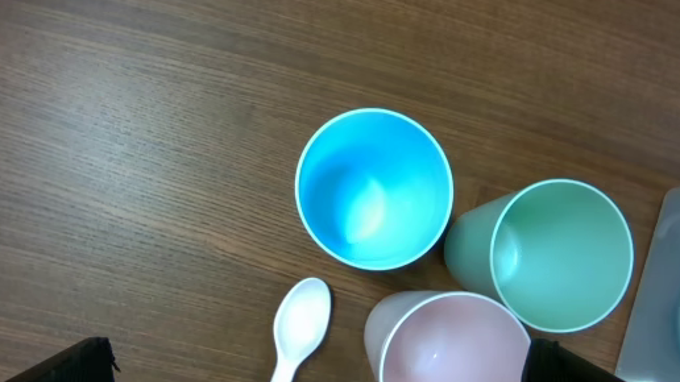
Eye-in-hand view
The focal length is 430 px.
- At which pixel can you see a blue cup, and how far away, in mm? Don't guess: give "None" if it isn't shown.
- (x=374, y=187), 287 millimetres
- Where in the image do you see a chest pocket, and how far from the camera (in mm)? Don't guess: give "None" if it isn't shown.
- None
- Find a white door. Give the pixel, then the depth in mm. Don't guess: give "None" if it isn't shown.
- None
